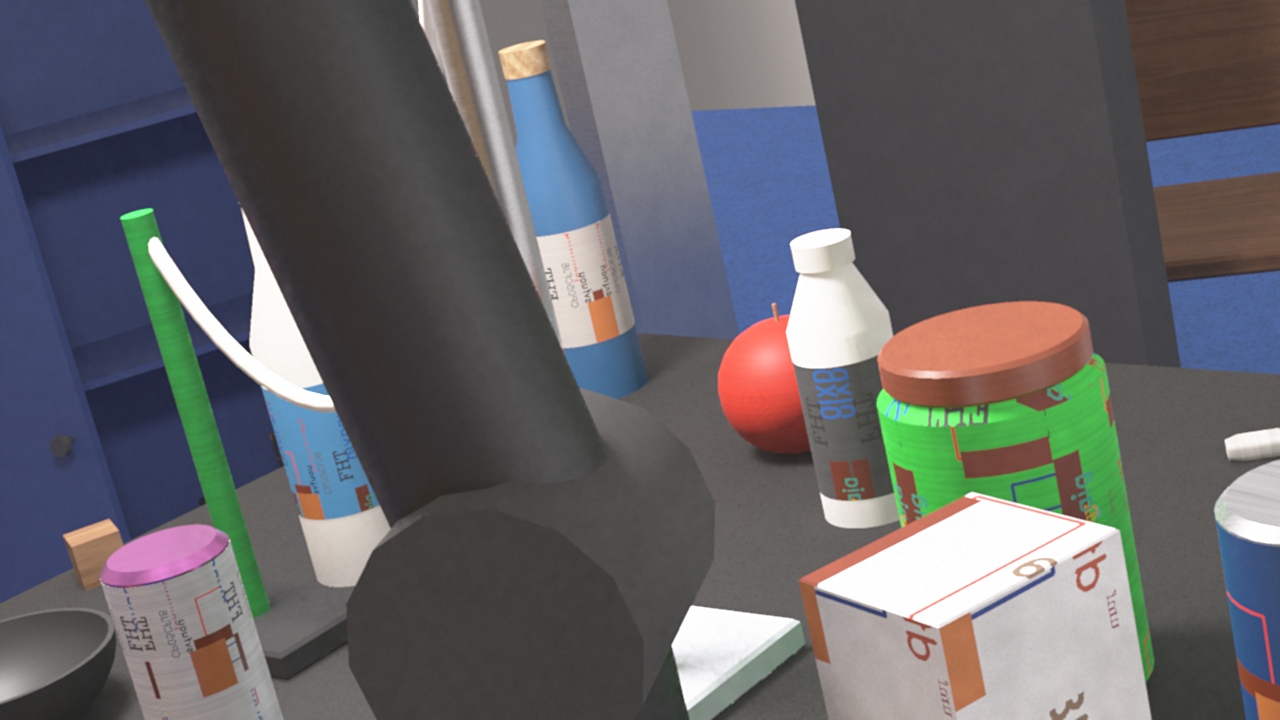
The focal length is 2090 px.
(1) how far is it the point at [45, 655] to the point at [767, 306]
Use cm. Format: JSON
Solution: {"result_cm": 374.8}
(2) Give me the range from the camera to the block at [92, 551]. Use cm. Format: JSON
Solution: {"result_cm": 122.1}
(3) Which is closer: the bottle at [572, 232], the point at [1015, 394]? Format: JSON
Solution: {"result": "point at [1015, 394]"}
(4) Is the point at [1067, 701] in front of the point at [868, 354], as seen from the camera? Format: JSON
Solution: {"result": true}
